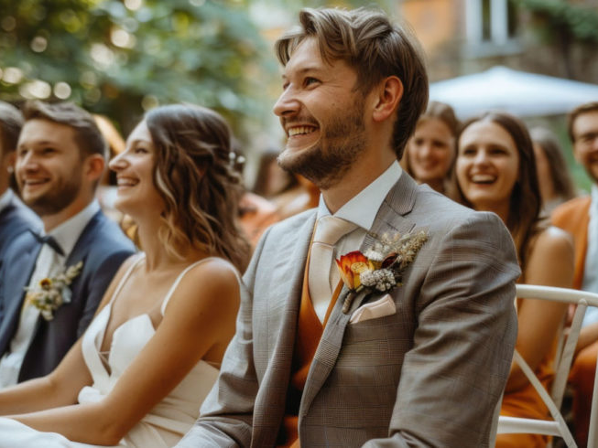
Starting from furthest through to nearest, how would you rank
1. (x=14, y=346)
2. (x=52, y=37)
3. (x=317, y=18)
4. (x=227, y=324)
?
(x=52, y=37), (x=14, y=346), (x=227, y=324), (x=317, y=18)

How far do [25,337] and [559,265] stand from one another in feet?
7.60

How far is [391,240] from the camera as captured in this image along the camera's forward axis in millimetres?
2157

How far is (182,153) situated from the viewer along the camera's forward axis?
347cm

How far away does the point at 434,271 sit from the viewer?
204 cm

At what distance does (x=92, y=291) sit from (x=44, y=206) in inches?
20.6

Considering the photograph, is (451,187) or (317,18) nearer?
(317,18)

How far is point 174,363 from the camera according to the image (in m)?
3.01

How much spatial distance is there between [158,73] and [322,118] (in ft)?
30.8

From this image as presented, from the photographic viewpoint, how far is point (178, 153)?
3466 mm

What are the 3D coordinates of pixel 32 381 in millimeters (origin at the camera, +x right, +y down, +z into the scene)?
(-1028, 609, 3351)

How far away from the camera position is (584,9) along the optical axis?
1517cm

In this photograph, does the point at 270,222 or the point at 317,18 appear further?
the point at 270,222

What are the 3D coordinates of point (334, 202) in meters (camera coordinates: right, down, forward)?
(0.10, -0.06, 2.35)

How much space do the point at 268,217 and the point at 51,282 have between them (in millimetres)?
2975

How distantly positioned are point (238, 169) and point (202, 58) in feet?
26.6

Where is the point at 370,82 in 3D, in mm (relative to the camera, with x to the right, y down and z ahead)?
(184, -364, 2244)

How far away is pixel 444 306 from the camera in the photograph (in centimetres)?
199

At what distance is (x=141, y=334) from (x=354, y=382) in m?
1.30

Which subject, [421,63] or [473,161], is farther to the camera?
[473,161]

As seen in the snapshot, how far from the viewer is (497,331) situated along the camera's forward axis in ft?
6.54

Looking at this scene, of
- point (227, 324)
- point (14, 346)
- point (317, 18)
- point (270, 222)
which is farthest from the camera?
point (270, 222)

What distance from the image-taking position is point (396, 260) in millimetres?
2090
